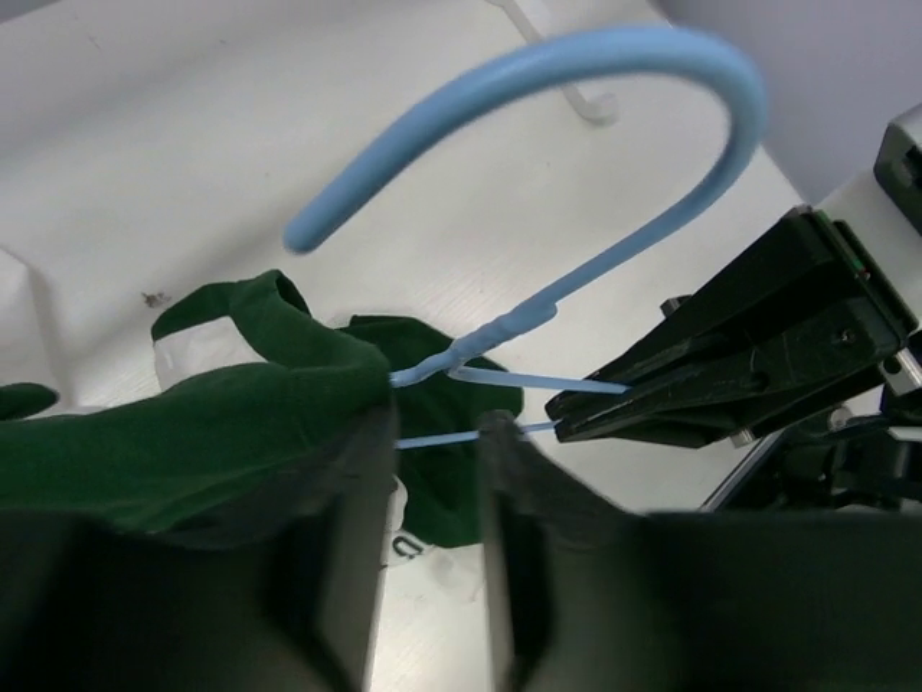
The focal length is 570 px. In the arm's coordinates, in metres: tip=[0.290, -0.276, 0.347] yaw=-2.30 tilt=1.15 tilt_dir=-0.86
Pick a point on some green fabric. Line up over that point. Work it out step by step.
Green fabric: pixel (440, 404)
Where the gripper would land: (334, 471)
Error right in the picture ~ 0.074 m
Error up in the picture ~ 0.051 m
Picture right, in the arm's axes = (cos(yaw), sin(yaw)) = (cos(-2.30), sin(-2.30)) = (-0.666, -0.746)
Picture up, in the arm's axes = (-sin(yaw), cos(yaw)) = (0.746, -0.666)
Move = error right * picture right + error up * picture up = 0.074 * (-0.666, -0.746) + 0.051 * (0.746, -0.666) = (-0.011, -0.089) m
New position = tip + move = (0.290, -0.276) + (-0.011, -0.089) = (0.279, -0.365) m
Distance to move = sqrt((-0.011)**2 + (-0.089)**2) = 0.090 m
Lined up before the move (within 0.02 m)? 0.090 >= 0.02, so no
